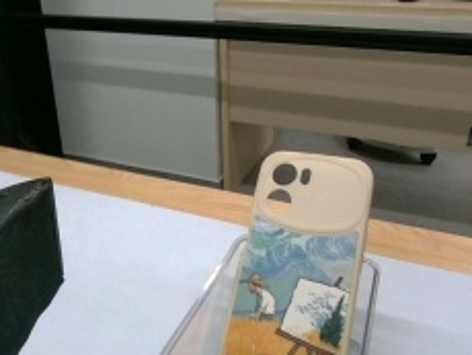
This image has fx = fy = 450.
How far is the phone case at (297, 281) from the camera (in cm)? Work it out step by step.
Actual size ≈ 7.7 cm
Endpoints: (238, 272), (353, 291)
Apparent size = √((353 - 238)² + (291 - 272)²) = 117 px
Distance = focal length × actual size / apparent size = 450 × 7.7 / 117 = 29.6 cm
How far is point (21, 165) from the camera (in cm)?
66.0
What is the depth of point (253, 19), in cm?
140.8
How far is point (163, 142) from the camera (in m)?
1.766
